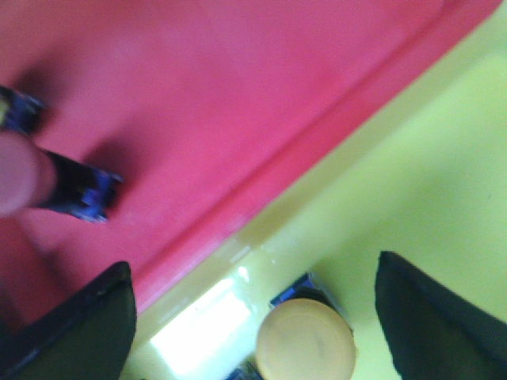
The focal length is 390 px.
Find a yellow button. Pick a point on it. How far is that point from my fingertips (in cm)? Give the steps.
Where the fingertips would meet: pixel (261, 287), depth ~ 11.7 cm
Yellow button: pixel (305, 340), depth ~ 15.2 cm
Forward = object depth - fingertip depth = 15.2 - 11.7 = 3.5 cm
Right of the fingertips ~ 1.8 cm
Down from the fingertips ~ 3.0 cm
Distance = sqrt(forward**2 + right**2 + down**2) = sqrt(3.5**2 + 1.8**2 + 3.0**2) = 4.9 cm
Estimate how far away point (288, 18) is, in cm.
24.8
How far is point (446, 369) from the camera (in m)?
0.08
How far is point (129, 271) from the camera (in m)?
0.11
